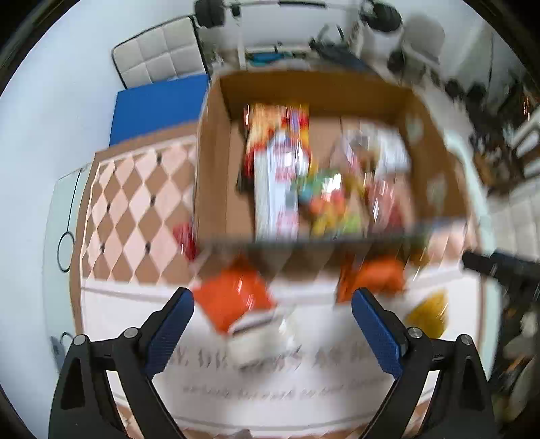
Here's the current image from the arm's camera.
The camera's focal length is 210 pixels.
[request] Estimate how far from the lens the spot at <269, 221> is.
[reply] approx. 0.269 m
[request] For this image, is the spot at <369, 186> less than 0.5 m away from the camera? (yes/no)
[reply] yes
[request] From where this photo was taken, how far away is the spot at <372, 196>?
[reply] approx. 0.281 m
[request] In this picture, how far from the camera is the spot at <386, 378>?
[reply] approx. 0.216 m
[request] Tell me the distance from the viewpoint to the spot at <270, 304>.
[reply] approx. 0.251 m
